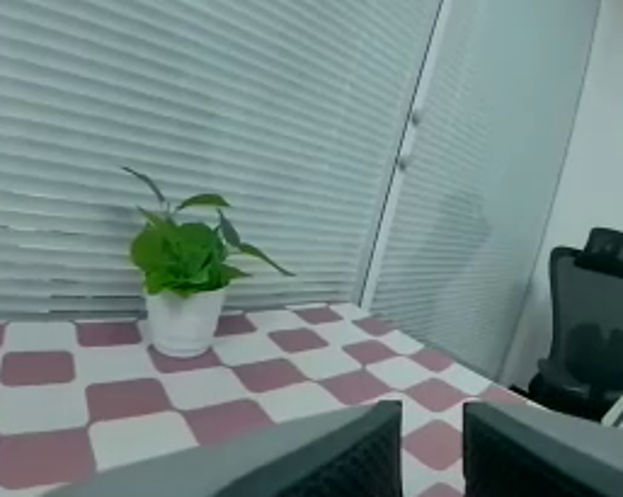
Range to the potted plant at <185, 282>? I need it in centimetres.
Answer:
43.4 centimetres
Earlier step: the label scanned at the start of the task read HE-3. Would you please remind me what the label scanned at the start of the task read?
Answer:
The label scanned at the start of the task read HE-3.
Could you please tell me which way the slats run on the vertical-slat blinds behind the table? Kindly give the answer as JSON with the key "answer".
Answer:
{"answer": "The blinds do not have vertical slats; their slats run horizontally."}
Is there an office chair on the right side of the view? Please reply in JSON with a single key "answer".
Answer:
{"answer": "yes"}
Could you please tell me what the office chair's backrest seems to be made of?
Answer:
The backrest seems to be made of dark mesh.
